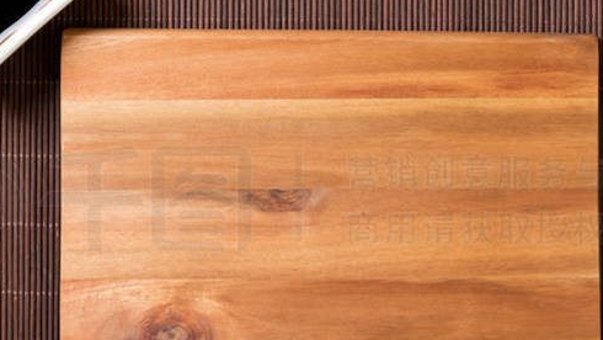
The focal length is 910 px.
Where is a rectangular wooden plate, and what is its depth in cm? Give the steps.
Position in the image: (329, 200)
Opposite edges: (64, 196), (597, 203)
Span in pixels = √((597 - 64)² + (203 - 196)²) = 533 px
Real span ≈ 23.4 cm
Distance from the camera = focal length × real span / span in pixels = 910 × 23.4 / 533 = 40.0 cm
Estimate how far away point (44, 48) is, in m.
0.410
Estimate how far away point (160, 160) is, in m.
0.397
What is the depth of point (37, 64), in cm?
41.0
